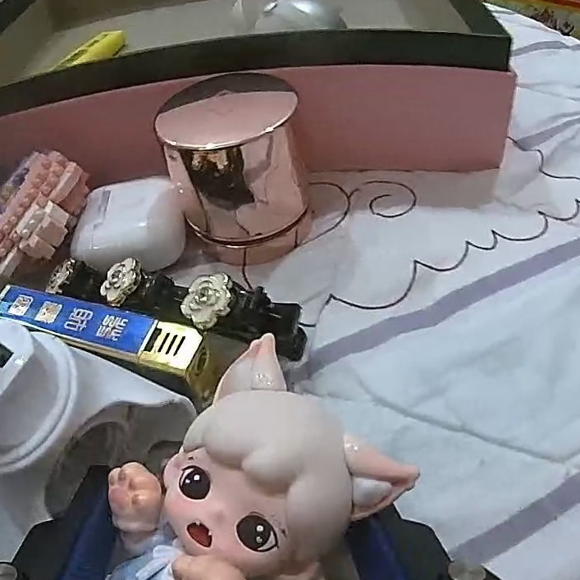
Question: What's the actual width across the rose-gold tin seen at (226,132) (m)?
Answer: 0.041

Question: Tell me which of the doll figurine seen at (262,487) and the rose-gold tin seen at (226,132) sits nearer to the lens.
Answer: doll figurine

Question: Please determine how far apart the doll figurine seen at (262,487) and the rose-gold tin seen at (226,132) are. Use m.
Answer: 0.101

